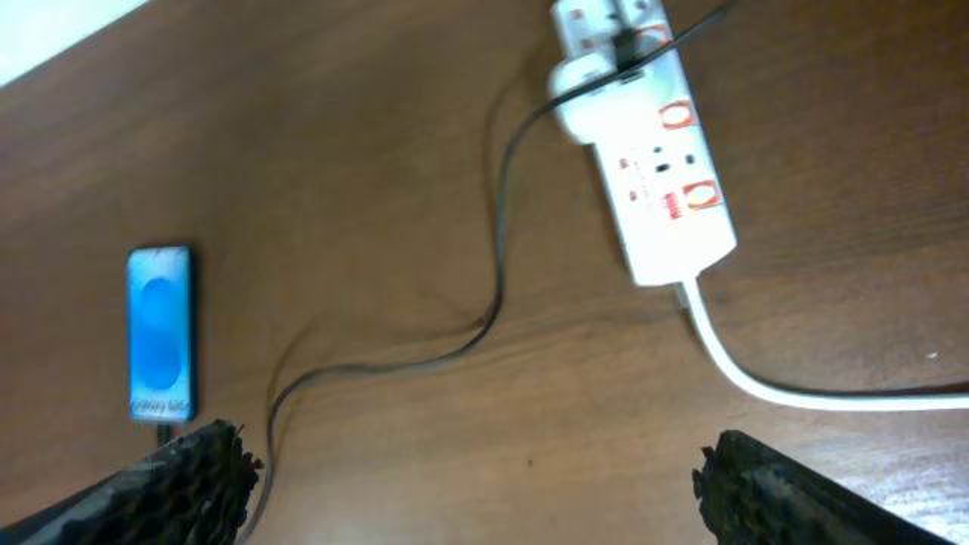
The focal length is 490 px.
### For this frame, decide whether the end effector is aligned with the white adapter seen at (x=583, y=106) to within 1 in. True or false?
false

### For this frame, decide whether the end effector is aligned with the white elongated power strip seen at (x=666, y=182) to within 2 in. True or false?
false

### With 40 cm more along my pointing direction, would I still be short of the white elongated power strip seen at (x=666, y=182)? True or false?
false

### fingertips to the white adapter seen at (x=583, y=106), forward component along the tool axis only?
approximately 25.0 cm

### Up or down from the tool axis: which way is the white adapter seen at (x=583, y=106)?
up

